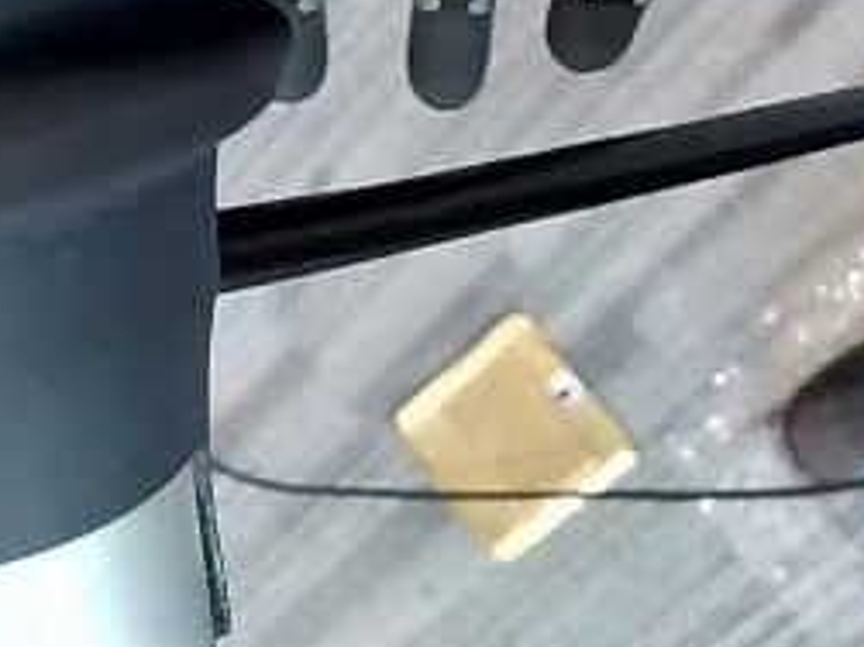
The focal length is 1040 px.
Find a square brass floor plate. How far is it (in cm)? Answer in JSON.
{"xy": [514, 438], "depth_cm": 66.6}
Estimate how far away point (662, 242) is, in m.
0.637
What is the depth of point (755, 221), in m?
0.615
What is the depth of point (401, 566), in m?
0.699
